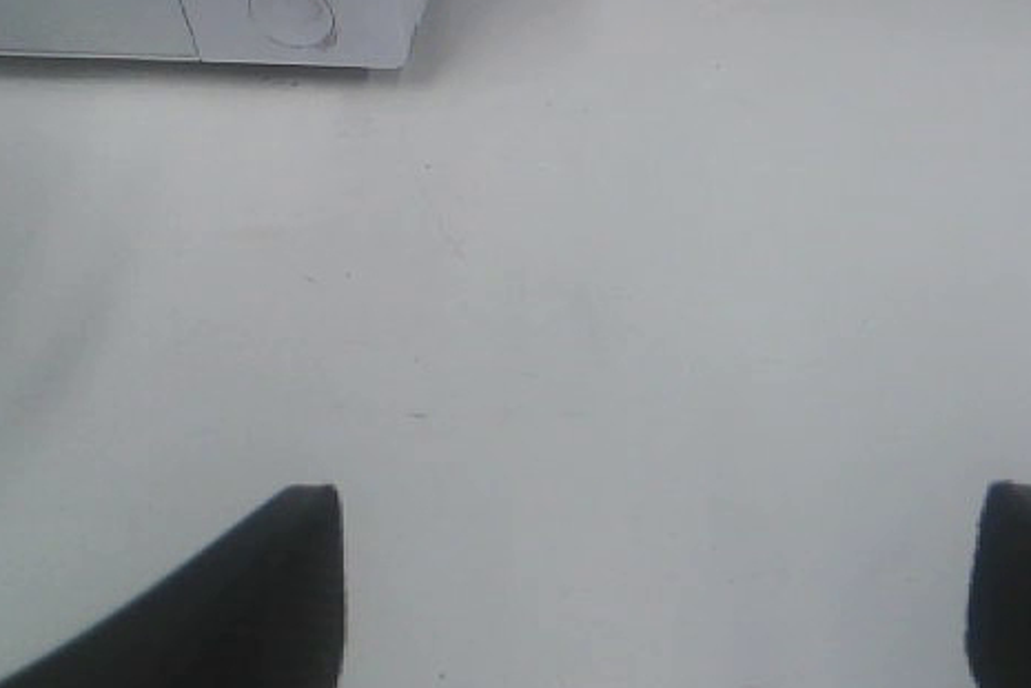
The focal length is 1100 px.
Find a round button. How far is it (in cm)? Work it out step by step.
Pixel: (291, 9)
Endpoints: (249, 14), (331, 14)
Span in the image = 331 - 249 = 82 px
True span ≈ 3.5 cm
Depth = focal length · true span / span in the image = 1100 · 3.5 / 82 = 47.0 cm
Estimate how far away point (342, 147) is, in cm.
50.2
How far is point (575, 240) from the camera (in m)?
0.47
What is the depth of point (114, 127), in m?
0.50
